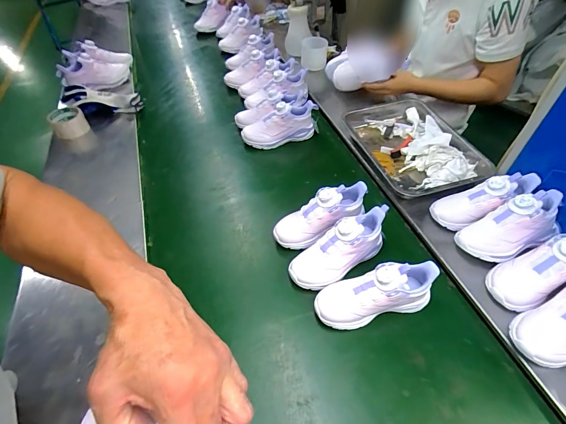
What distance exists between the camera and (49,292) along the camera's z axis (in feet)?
1.959

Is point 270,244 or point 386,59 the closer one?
point 270,244

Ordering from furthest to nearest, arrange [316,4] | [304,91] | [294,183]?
[316,4]
[304,91]
[294,183]

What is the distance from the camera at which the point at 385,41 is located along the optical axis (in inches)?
47.26

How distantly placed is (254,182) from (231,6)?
114.2 centimetres

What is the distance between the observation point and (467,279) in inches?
24.75

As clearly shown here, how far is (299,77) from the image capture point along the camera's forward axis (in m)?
1.058

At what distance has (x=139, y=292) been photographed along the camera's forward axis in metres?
0.264

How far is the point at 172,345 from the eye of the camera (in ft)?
0.780

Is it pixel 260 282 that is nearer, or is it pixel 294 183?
pixel 260 282

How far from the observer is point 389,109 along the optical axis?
92.5 centimetres

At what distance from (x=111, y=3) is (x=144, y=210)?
1979 mm

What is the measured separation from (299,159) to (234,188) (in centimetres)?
22.2

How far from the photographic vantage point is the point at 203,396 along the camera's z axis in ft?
0.761

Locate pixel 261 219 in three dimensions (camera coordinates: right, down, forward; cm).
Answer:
(-5.1, 1.8, 77.6)

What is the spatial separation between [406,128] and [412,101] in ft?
0.350

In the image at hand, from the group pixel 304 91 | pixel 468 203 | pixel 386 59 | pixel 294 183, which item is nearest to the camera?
pixel 468 203

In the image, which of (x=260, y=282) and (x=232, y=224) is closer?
(x=260, y=282)

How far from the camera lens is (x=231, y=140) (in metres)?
1.042

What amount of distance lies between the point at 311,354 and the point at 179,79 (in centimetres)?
116.1

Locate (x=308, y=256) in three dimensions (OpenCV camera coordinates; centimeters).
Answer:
(5.0, 8.9, 63.0)

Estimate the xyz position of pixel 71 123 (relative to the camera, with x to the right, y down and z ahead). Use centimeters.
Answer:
(-65.8, -27.4, 99.5)

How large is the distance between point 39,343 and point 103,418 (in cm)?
46.1
